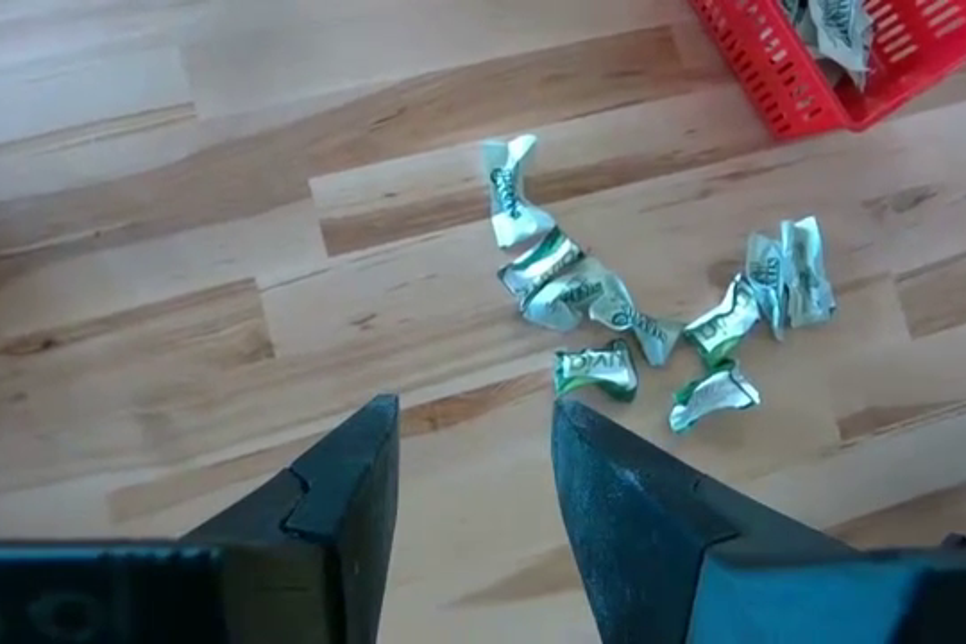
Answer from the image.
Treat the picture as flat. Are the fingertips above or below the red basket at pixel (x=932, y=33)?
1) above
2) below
2
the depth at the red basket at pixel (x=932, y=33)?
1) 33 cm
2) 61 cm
1
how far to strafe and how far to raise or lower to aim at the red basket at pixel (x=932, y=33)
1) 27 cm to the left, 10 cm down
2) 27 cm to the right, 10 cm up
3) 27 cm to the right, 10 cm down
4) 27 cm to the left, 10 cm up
2
